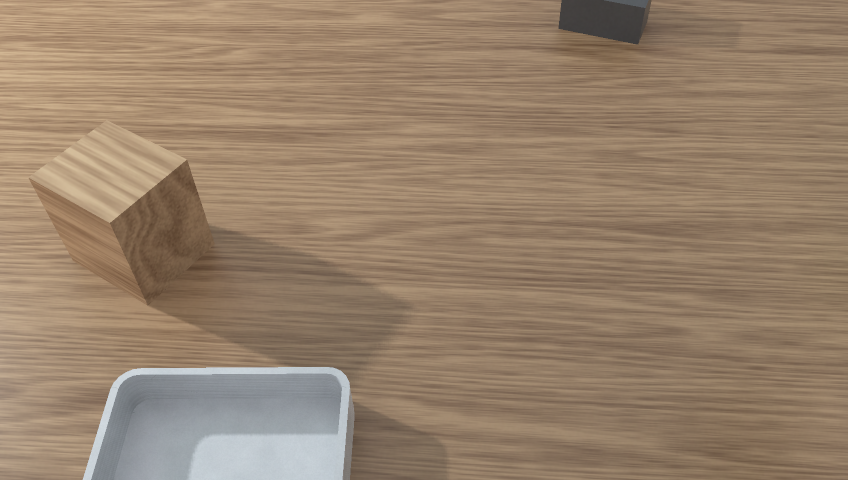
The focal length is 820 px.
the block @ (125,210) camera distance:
45.9 cm
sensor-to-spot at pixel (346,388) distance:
43.2 cm
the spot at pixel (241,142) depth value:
60.9 cm
